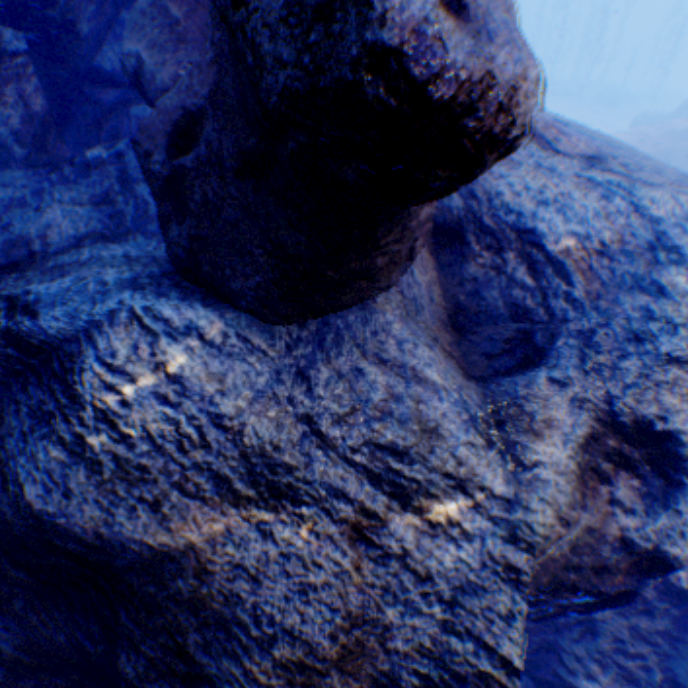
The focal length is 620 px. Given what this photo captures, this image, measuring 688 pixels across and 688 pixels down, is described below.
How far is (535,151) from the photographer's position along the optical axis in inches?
131

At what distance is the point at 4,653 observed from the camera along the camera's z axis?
238 centimetres

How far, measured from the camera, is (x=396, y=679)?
203 cm

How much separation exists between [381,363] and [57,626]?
152cm

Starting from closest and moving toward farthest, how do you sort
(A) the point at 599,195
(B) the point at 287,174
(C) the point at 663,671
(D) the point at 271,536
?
(B) the point at 287,174
(D) the point at 271,536
(A) the point at 599,195
(C) the point at 663,671

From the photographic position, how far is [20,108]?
3.57 metres

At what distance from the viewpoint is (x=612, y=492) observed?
8.36 ft

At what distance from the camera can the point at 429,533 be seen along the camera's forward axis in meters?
2.09

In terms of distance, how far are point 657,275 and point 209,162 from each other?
6.66 ft

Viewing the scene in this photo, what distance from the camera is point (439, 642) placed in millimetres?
2054

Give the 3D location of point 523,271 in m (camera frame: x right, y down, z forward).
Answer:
(0.80, -0.31, 2.83)

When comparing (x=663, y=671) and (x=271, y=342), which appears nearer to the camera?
(x=271, y=342)

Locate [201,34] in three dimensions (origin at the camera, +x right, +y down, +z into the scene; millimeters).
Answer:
(-700, -1504, 3100)

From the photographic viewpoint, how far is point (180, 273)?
2178mm

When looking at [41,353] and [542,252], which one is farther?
[542,252]

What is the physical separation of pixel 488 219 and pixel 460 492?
1352 millimetres

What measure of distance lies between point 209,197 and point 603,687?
411 cm

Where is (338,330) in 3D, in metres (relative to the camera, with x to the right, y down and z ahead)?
(-0.02, -0.04, 2.21)

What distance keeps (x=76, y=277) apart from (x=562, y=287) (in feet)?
6.60

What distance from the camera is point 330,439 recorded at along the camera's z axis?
6.93 feet

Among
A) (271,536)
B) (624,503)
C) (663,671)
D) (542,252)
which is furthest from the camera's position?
(663,671)

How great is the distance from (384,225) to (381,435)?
79 cm

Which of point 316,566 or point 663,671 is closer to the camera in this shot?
point 316,566
